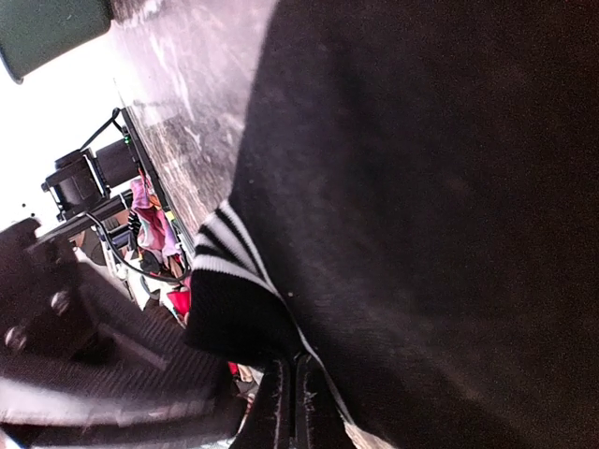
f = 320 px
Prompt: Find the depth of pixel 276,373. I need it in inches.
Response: 3.2 in.

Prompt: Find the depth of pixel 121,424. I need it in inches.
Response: 2.5 in.

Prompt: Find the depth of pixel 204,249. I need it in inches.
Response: 3.4 in.

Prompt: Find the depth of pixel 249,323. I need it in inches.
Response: 3.3 in.

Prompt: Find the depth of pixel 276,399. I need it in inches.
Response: 2.8 in.

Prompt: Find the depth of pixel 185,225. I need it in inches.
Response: 11.9 in.

